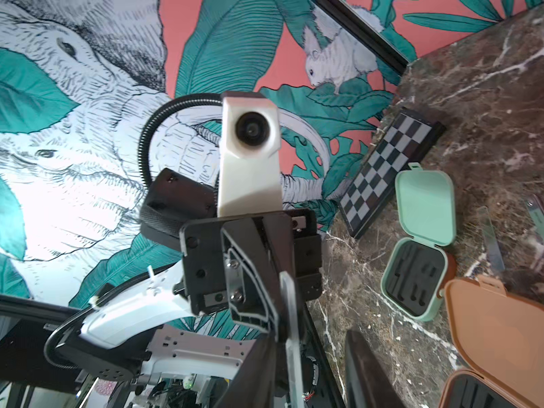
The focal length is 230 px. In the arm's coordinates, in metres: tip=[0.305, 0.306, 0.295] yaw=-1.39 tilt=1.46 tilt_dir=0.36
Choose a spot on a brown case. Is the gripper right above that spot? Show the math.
Brown case: at (519, 346)
Spot straight below the gripper: right of the picture
Error right in the picture ≈ 0.002 m
Error up in the picture ≈ 0.048 m
Picture right, in the arm's axes = (cos(yaw), sin(yaw)) = (cos(-1.39), sin(-1.39)) = (0.180, -0.984)
Picture up, in the arm's axes = (-sin(yaw), cos(yaw)) = (0.984, 0.180)
Move = error right × picture right + error up × picture up = 0.002 × (0.180, -0.984) + 0.048 × (0.984, 0.180) = (0.048, 0.007) m
New position = tip + move = (0.305, 0.306) + (0.048, 0.007) = (0.353, 0.313) m
Distance to move = √(0.048² + 0.007²) = 0.049 m
Lined up (within 0.02 m)? 0.049 ≥ 0.02, so no
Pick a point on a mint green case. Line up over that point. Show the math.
Mint green case: at (424, 187)
Spot straight below the gripper: right of the picture
Error right in the picture ≈ 0.014 m (measured parallel to the ground, though from here the point appears left of the landing spot)
Error up in the picture ≈ 0.251 m
Picture right, in the arm's axes = (cos(yaw), sin(yaw)) = (cos(-1.39), sin(-1.39)) = (0.180, -0.984)
Picture up, in the arm's axes = (-sin(yaw), cos(yaw)) = (0.984, 0.180)
Move = error right × picture right + error up × picture up = 0.014 × (0.180, -0.984) + 0.251 × (0.984, 0.180) = (0.250, 0.031) m
New position = tip + move = (0.305, 0.306) + (0.250, 0.031) = (0.555, 0.337) m
Distance to move = √(0.250² + 0.031²) = 0.252 m
Lined up already (within 0.02 m)? 0.252 ≥ 0.02, so no
